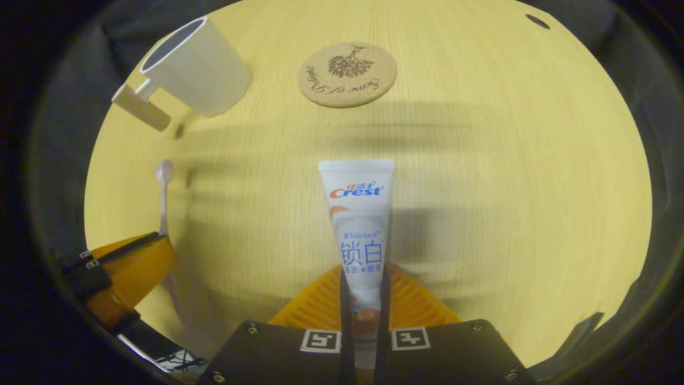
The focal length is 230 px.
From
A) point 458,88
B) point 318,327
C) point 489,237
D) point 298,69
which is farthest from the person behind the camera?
point 298,69

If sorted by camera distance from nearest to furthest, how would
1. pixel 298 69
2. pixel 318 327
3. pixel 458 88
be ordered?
pixel 318 327, pixel 458 88, pixel 298 69

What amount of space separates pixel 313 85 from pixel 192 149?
138 millimetres

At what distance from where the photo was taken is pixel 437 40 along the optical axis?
17.3 cm

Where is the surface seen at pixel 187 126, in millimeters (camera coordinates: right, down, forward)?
(-172, -83, 199)

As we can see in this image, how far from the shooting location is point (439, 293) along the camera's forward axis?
13.2 centimetres

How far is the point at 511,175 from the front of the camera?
0.447ft

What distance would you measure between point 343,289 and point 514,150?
0.169 meters

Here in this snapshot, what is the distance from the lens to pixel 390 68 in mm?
169

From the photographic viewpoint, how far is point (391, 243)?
145mm

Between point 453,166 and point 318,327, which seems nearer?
point 318,327

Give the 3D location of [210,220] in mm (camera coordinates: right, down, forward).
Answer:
(-113, 26, 171)

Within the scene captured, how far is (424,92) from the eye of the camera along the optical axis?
0.162 meters

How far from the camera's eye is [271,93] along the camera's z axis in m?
0.186

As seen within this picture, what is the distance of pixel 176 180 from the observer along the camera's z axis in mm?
187

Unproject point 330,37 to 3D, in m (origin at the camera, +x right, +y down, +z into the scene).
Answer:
(-0.016, -0.192, 0.194)

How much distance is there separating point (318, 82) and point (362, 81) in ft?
0.126

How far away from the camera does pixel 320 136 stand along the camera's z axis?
168 millimetres

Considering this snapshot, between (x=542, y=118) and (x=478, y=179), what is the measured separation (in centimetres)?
10.9

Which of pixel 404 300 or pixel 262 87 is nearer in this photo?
pixel 404 300

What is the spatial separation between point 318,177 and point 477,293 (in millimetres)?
151

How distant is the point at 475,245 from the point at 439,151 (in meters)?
0.080
